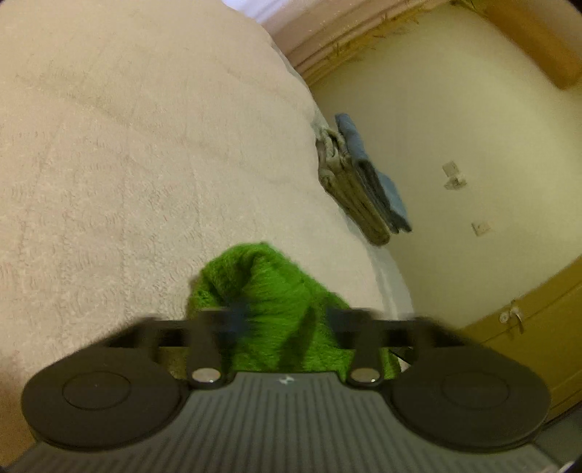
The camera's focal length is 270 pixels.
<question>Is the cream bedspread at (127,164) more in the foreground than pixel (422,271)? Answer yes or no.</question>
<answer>Yes.</answer>
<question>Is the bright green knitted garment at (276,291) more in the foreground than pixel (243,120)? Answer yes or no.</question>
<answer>Yes.</answer>
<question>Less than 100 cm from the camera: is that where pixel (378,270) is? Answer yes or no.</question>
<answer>Yes.</answer>
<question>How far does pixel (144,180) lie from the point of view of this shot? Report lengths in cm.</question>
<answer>Depth: 19.6 cm.</answer>
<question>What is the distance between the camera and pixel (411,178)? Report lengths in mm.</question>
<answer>Roughly 1535 mm from the viewpoint.</answer>
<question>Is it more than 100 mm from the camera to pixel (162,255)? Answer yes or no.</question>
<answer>Yes.</answer>
